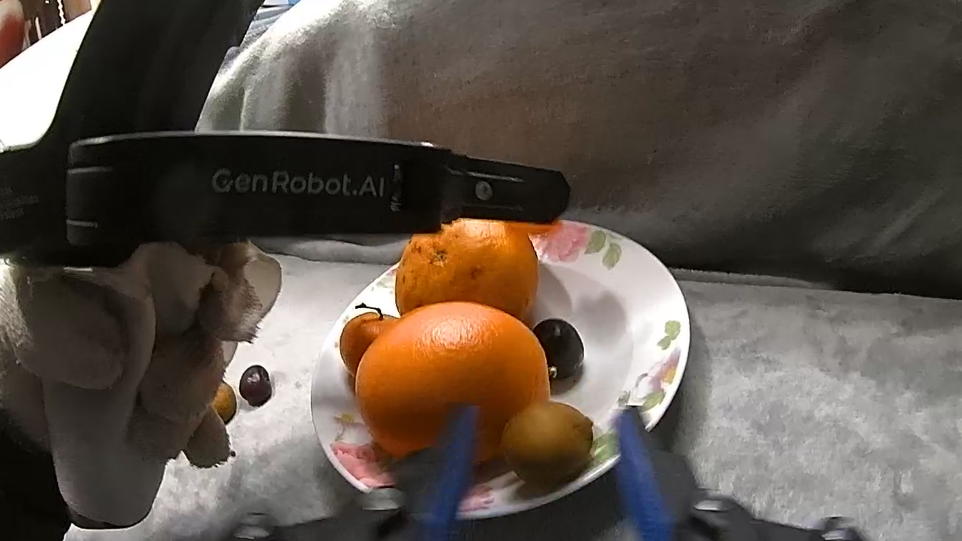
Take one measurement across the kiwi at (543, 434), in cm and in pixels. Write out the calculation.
Actual size ≈ 2.7 cm
Opposite edges: (522, 409), (576, 474)
Apparent size = √((576 − 522)² + (474 − 409)²) = 85 px
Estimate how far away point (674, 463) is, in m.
0.093
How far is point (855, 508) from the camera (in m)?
0.124
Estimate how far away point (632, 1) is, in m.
0.164
